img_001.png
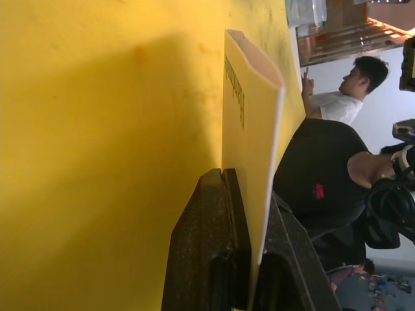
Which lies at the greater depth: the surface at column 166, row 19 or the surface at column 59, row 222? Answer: the surface at column 166, row 19
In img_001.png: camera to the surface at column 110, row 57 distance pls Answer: 81 mm
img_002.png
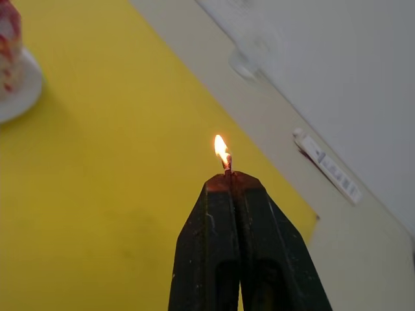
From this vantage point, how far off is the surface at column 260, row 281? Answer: 61 mm
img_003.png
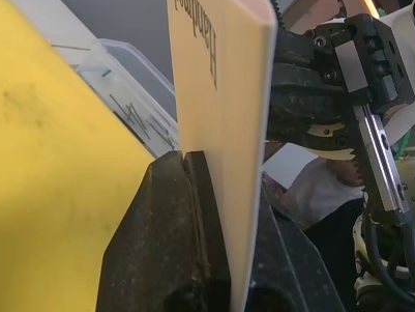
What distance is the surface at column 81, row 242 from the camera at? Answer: 259 mm
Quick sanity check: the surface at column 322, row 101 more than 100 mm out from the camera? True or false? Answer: true
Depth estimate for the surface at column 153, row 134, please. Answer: 483 mm
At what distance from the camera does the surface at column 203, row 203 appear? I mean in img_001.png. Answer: 69 mm
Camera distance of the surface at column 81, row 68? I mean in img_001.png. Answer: 74 mm
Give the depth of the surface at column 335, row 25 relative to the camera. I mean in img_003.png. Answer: 173 mm
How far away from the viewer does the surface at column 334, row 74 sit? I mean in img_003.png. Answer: 169 mm
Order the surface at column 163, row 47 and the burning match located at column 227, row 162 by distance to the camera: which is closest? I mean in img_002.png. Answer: the burning match located at column 227, row 162
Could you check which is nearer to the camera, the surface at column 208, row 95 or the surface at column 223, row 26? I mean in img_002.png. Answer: the surface at column 208, row 95
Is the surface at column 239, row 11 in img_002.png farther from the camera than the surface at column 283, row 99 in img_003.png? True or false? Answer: true
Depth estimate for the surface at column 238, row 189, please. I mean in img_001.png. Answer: 72 mm
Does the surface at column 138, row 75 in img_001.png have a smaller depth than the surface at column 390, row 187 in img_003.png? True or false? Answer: true
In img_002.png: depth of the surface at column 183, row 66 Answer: 441 mm
